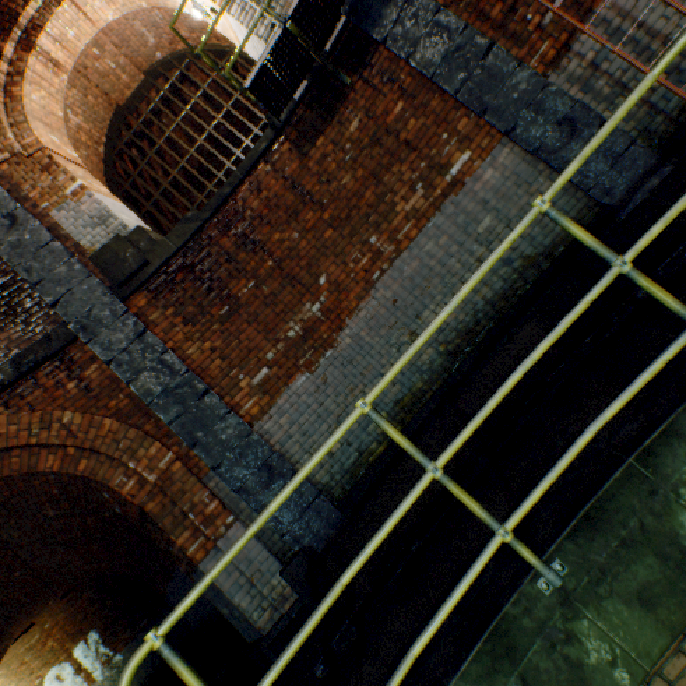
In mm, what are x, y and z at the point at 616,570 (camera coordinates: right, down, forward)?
(1385, 1146, 2262)

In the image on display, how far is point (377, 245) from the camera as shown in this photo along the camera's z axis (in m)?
6.03

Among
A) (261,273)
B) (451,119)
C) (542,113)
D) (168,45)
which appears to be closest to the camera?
(542,113)

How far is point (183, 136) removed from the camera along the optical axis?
11710mm

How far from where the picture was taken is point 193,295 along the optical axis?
20.5 feet

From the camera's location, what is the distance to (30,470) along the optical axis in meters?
5.27

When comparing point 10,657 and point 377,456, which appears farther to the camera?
point 10,657

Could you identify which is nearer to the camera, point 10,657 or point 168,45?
point 168,45

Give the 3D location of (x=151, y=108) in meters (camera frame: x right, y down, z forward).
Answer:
(-4.18, -5.16, 9.76)

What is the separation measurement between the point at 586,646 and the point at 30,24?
1027cm

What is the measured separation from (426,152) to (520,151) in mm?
1138

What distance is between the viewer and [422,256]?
5.91 metres

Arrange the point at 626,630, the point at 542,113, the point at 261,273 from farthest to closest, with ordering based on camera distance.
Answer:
the point at 261,273, the point at 542,113, the point at 626,630

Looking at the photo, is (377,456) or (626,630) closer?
(626,630)

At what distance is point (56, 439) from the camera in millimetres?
5340

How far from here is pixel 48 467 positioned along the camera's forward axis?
532cm

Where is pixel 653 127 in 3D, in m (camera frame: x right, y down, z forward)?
(3.37, -2.34, 4.80)

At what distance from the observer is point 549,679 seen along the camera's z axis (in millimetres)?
2192

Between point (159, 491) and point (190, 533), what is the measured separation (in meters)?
0.63

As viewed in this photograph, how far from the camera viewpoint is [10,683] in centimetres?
1446

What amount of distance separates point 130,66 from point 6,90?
3.00 metres

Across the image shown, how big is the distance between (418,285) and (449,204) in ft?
3.64

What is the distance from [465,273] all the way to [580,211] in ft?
4.85
